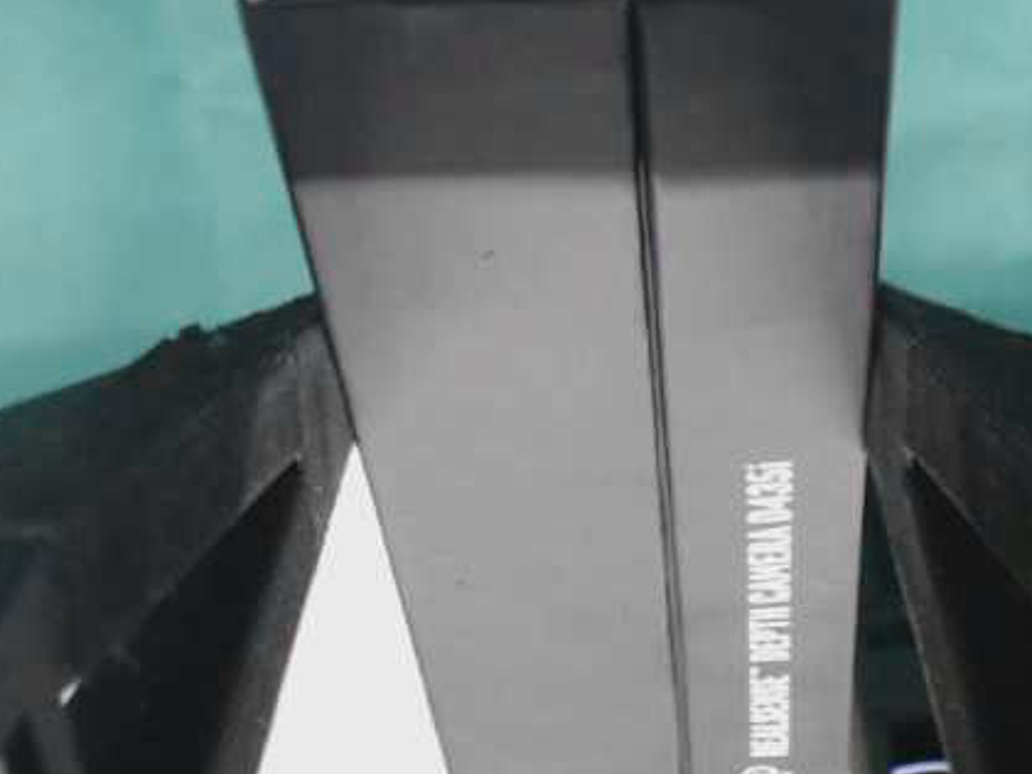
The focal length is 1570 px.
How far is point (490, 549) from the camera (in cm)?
16.1
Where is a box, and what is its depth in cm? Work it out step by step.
Position in the image: (588, 296)
Edge pixels: (303, 238), (875, 238)
Size in the image = 875 − 303 = 572 px
True size ≈ 4.9 cm
Depth = focal length × true size ÷ size in the image = 1570 × 4.9 ÷ 572 = 13.4 cm
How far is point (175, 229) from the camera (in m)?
0.494
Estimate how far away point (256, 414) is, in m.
0.128
